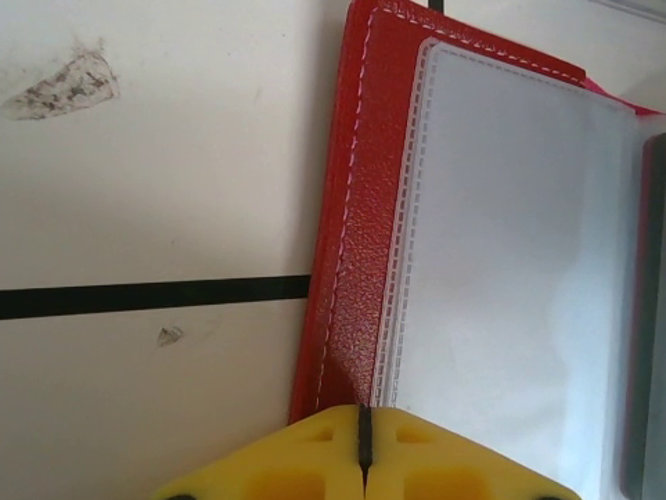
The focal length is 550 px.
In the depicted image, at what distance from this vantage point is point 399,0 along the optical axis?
0.092m

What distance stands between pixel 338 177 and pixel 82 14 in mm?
44

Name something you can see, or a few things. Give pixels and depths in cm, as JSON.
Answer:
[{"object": "card holder", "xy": [353, 248], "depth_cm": 9.2}]

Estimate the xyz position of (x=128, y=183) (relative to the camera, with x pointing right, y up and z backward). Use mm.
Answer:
(-30, 10, -81)

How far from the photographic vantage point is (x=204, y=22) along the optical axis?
86 millimetres

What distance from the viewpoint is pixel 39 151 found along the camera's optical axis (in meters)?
0.076

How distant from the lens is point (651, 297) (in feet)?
0.407

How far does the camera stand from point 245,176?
0.294 ft

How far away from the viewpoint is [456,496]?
0.073m

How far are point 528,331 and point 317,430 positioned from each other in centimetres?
5.2

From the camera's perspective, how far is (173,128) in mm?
84

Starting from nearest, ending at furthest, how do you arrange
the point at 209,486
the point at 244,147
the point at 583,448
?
the point at 209,486 < the point at 244,147 < the point at 583,448

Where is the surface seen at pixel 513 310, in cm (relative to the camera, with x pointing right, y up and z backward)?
(3.6, -1.2, -10.9)

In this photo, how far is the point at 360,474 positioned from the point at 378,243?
3.9 centimetres

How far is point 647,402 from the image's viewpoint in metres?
0.123

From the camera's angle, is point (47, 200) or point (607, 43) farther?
point (607, 43)

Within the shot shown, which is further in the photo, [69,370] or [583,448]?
[583,448]
